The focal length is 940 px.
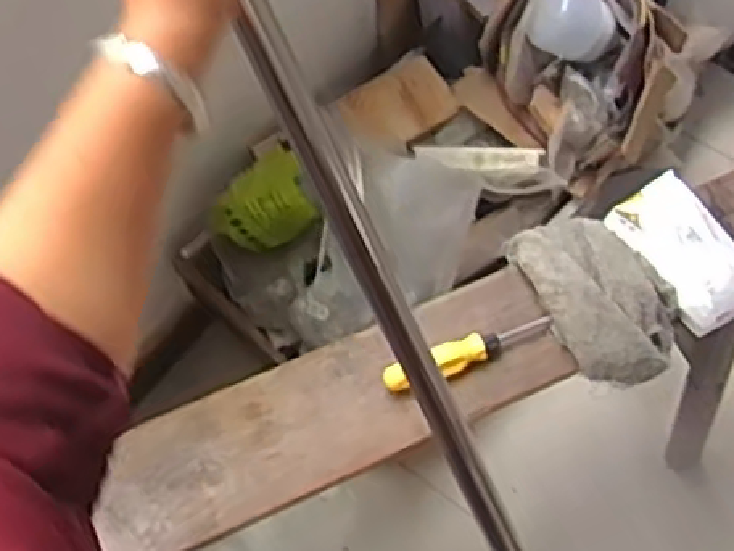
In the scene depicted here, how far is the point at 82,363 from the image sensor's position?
1.137 feet

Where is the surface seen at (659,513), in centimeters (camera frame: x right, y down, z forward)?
(41.4, 33.6, 134.1)

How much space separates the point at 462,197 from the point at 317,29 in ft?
1.049

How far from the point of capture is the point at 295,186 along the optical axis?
1.185 metres

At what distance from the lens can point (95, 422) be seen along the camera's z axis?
13.67 inches

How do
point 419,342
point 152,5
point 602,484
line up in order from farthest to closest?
point 602,484 → point 419,342 → point 152,5

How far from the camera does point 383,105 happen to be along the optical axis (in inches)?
51.07

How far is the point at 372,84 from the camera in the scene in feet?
4.242

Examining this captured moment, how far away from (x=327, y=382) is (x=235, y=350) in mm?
526

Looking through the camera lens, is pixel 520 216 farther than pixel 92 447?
Yes

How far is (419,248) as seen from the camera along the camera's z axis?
1161mm

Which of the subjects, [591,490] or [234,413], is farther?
[591,490]

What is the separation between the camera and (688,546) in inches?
52.31

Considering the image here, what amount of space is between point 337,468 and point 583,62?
637 millimetres

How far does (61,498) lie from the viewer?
1.117 ft

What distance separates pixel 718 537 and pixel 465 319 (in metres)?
0.607

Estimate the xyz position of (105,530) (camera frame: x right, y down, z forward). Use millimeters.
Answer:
(-251, 244, 923)

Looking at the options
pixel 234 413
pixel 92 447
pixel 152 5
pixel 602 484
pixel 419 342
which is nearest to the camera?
pixel 92 447

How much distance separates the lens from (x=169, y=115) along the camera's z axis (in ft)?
1.264

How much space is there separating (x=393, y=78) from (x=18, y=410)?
3.403ft

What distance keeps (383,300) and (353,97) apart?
811 mm

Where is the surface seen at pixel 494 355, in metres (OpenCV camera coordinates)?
(0.129, 0.080, 0.948)

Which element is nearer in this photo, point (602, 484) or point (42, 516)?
point (42, 516)
